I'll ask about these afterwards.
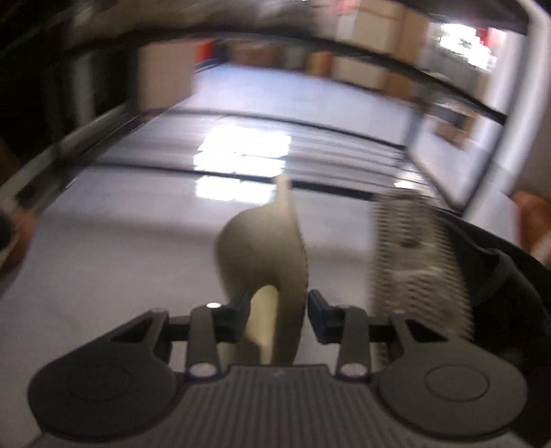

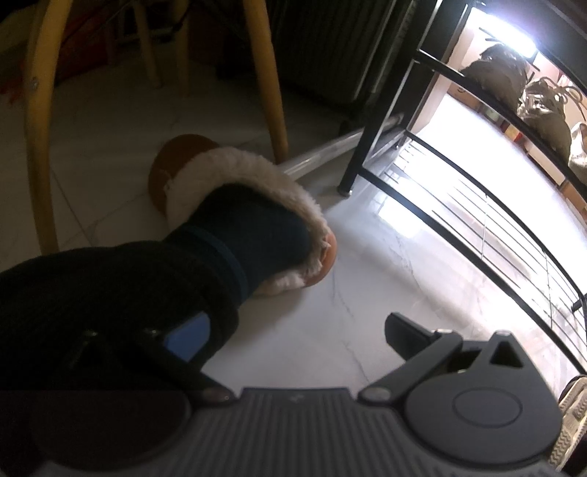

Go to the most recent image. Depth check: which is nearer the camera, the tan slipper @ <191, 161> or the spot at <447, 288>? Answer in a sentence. Pretty sure it's the tan slipper @ <191, 161>.
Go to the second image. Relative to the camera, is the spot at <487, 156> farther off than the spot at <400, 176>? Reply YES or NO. YES
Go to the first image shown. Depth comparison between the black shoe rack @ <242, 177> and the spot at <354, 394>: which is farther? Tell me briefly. The black shoe rack @ <242, 177>, I'd say.
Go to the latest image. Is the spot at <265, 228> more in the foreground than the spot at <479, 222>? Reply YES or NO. YES
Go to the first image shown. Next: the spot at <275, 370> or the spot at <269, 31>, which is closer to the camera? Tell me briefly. Closer: the spot at <275, 370>
